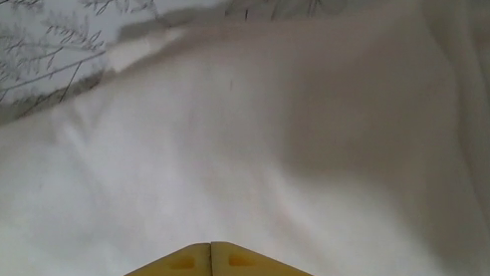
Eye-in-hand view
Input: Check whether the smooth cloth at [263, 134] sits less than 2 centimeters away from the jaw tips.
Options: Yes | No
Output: No
